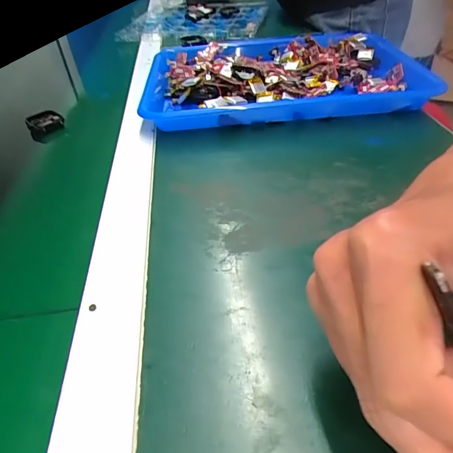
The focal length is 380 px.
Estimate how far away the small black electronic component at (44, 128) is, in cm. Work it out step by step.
Endpoints: (30, 134), (64, 118)
Real size: about 4.7 cm
Apparent size = sqrt((64 - 30)^2 + (134 - 118)^2) = 38 px
Distance = focal length * real size / apparent size = 380 * 4.7 / 38 = 47.0 cm
